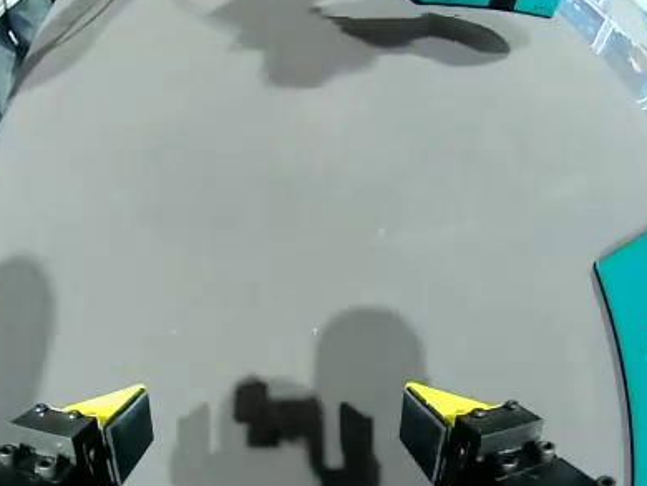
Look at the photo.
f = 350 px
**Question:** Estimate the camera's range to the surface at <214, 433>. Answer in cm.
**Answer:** It's about 19.8 cm away.

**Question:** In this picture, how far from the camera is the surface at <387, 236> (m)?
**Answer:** That's 0.258 m.

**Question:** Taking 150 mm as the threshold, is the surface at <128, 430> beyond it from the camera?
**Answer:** no

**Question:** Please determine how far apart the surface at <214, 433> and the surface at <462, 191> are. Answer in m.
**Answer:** Somewhere around 0.262 m.

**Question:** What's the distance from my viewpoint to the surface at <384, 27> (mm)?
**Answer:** 371 mm or so.

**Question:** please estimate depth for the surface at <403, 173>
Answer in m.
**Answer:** 0.282 m, roughly.

